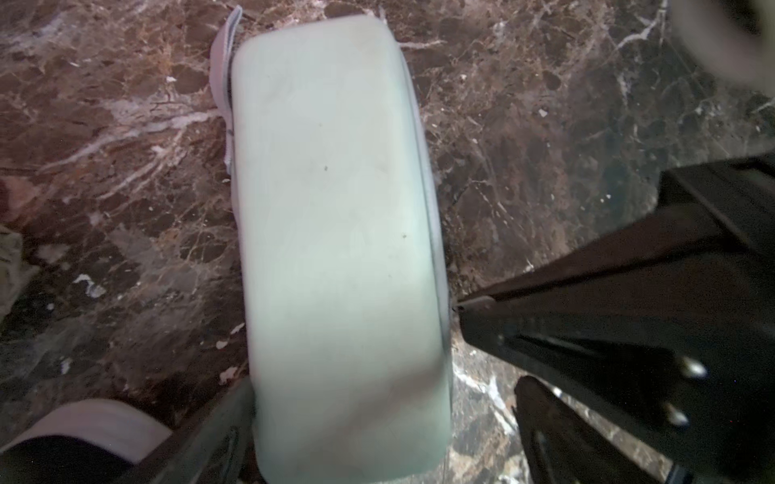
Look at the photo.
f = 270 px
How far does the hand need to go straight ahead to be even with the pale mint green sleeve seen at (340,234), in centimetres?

3 cm

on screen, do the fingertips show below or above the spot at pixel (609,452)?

above

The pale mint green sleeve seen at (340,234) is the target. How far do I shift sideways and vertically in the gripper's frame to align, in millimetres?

left by 15 mm, then up by 43 mm

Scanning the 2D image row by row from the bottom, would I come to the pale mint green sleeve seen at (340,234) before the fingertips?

no

